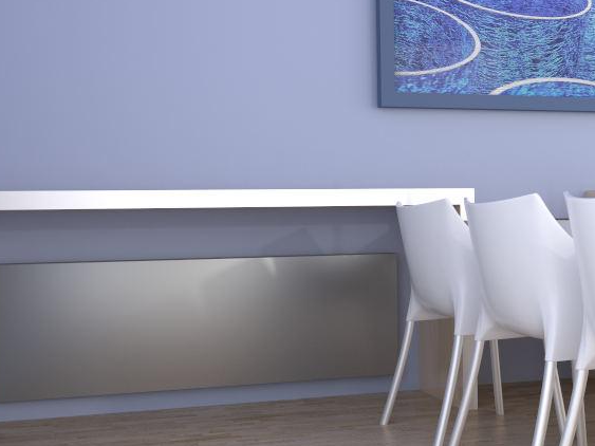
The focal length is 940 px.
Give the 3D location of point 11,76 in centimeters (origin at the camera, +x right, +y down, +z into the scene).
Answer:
(-106, -55, 357)

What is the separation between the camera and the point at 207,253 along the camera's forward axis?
12.3 feet

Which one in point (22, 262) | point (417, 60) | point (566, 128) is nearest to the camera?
point (22, 262)

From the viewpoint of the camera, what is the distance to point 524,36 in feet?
13.2

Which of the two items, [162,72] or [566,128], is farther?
[566,128]

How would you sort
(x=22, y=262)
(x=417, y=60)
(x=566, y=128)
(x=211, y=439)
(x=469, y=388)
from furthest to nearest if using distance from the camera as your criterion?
(x=566, y=128) > (x=417, y=60) > (x=22, y=262) > (x=211, y=439) > (x=469, y=388)

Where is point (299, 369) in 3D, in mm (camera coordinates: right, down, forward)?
(10, 584, 3758)

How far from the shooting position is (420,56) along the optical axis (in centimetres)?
389

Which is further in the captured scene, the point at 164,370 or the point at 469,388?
the point at 164,370

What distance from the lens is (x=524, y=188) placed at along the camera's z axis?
13.4 feet

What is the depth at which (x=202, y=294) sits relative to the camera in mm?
3662

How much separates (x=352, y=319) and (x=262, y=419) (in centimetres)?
59

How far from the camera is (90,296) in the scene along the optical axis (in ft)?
11.7

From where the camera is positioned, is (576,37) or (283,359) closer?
(283,359)

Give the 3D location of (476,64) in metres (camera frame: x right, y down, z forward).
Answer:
(0.76, -0.68, 3.96)

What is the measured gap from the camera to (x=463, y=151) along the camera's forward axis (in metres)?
4.02

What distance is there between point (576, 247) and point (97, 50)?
2.19m

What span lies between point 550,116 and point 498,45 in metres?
0.41

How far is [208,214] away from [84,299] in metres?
0.58

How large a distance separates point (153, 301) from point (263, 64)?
3.41 feet

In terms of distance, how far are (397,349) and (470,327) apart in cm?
98

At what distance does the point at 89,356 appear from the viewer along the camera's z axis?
3561mm

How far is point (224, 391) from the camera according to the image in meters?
3.77
